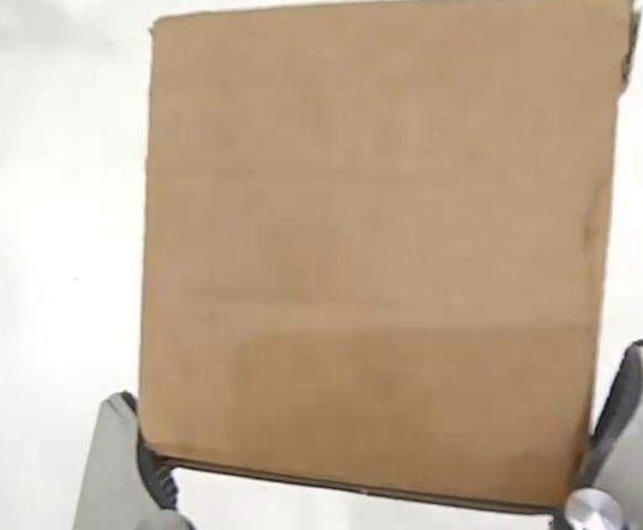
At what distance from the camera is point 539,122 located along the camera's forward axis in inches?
3.49

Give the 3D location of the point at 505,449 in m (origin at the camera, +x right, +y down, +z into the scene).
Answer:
(0.027, 0.028, 0.084)

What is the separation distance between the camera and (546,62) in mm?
89

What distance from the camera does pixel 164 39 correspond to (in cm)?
10.9

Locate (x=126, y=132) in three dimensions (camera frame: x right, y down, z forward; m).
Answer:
(-0.091, -0.059, 0.297)

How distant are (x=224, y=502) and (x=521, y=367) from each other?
209mm

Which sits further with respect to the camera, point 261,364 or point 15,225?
point 15,225

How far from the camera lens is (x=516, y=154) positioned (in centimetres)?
8.9

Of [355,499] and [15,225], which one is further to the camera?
[15,225]

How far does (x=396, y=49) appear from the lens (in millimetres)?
96

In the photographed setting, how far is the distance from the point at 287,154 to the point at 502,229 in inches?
1.42

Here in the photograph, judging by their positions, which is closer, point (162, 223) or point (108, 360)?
point (162, 223)

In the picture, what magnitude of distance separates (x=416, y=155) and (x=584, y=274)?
3.1 cm

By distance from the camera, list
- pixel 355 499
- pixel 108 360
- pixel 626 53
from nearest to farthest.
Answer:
pixel 626 53, pixel 355 499, pixel 108 360

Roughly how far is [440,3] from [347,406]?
2.50 inches

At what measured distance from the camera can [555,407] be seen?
0.083 metres

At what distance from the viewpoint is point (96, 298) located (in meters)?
0.291

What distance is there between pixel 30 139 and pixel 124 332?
107mm

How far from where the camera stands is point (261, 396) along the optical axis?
0.096m

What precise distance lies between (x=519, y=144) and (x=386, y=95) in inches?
0.86

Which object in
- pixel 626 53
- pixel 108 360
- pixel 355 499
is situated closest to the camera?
pixel 626 53

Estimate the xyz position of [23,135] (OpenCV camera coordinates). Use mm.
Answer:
(-145, -60, 315)

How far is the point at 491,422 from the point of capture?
0.281 feet
